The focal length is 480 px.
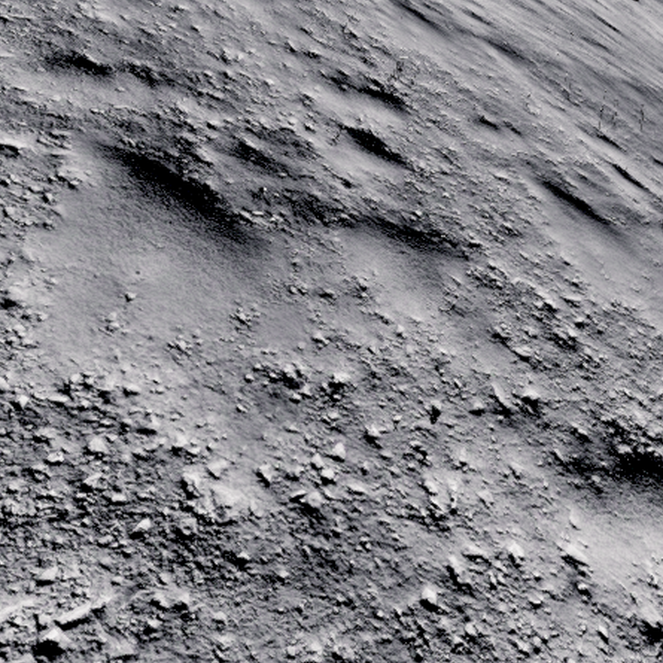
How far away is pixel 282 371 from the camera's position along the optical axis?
2550 millimetres

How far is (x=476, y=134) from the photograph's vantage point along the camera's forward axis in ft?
16.9

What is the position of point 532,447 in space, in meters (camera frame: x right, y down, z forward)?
(1.20, 0.69, 2.79)

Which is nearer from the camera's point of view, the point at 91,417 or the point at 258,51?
the point at 91,417

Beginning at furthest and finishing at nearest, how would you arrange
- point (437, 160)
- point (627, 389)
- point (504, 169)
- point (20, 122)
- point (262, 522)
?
point (504, 169), point (437, 160), point (627, 389), point (20, 122), point (262, 522)

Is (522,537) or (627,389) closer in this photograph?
(522,537)

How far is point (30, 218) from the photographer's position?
2.62 metres

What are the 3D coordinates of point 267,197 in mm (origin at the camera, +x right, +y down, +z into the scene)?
(-440, -938, 3338)

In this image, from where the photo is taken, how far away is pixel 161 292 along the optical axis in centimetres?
261

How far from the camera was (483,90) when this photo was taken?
6033mm

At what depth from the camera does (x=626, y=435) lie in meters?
3.13

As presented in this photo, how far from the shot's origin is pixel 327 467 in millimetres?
2315

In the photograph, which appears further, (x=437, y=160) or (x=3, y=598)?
(x=437, y=160)

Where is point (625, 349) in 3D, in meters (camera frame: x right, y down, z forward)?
(2.36, 0.14, 3.72)

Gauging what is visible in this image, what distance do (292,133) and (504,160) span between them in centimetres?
247

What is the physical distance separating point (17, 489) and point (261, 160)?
2609mm

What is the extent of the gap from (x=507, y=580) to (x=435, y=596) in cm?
40

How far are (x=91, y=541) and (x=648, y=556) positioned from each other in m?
2.82

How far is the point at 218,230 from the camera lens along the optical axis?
118 inches

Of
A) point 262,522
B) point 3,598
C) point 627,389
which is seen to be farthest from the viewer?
point 627,389

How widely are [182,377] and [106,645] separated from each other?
1082 mm

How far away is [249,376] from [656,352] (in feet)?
11.2

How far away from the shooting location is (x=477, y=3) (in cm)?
886
